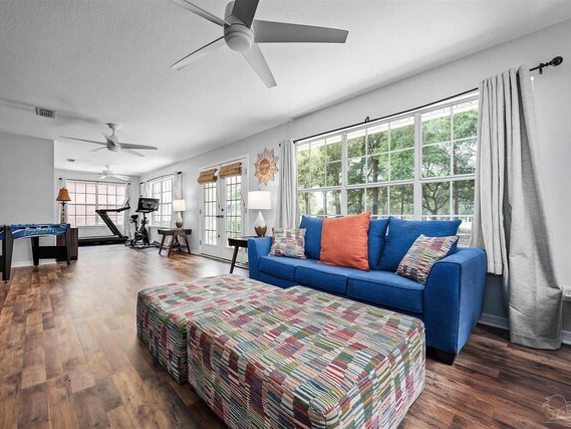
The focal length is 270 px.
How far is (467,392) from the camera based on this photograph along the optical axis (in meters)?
1.44

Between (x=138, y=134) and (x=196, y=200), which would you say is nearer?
(x=138, y=134)

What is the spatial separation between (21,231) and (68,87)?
2.31m

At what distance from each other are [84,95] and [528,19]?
445 cm

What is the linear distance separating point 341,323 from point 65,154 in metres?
7.52

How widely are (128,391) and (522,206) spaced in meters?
2.91

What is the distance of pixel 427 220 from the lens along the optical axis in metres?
2.65

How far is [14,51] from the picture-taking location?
2.30 m

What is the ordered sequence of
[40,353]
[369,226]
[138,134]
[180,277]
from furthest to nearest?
[138,134] > [180,277] > [369,226] > [40,353]

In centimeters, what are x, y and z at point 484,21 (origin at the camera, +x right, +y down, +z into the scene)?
(153, -149, 210)

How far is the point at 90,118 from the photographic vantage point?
3.90 metres

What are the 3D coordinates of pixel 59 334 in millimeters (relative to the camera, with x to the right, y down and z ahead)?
(-1739, 917, 1997)

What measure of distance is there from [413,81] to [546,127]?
48.5 inches

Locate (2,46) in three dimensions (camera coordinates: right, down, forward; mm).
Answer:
(-2438, -1445, 2219)

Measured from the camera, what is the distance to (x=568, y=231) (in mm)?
2080

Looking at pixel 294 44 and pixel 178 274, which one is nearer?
pixel 294 44

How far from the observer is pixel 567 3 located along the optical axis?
6.37 feet

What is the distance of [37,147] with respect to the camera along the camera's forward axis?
15.9ft

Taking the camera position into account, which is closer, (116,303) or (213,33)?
(213,33)

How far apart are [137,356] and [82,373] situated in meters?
0.29

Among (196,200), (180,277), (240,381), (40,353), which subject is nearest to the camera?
(240,381)

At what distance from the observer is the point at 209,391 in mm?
1211

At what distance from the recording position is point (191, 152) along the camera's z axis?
20.3 ft
